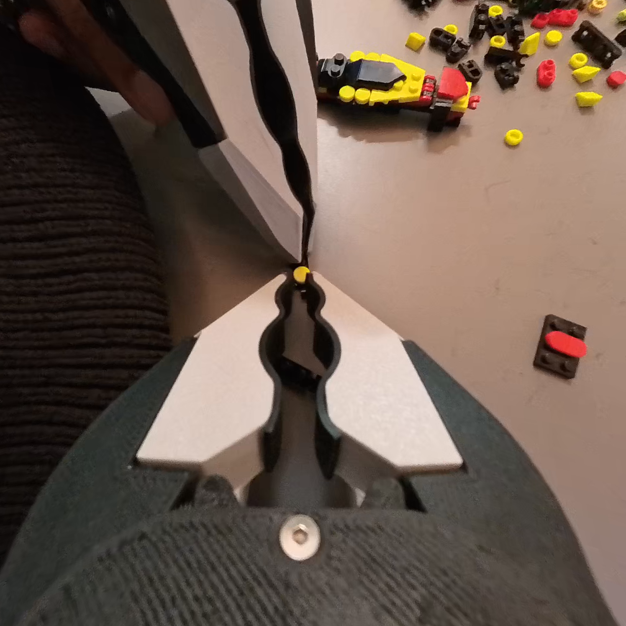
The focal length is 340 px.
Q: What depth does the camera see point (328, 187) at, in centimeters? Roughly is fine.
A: 17
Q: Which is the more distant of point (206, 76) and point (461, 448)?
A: point (206, 76)
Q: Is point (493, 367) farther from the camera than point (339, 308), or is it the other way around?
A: point (493, 367)
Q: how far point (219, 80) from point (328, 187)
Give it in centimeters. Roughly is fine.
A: 8
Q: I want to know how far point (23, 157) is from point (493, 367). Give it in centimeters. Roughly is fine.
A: 20
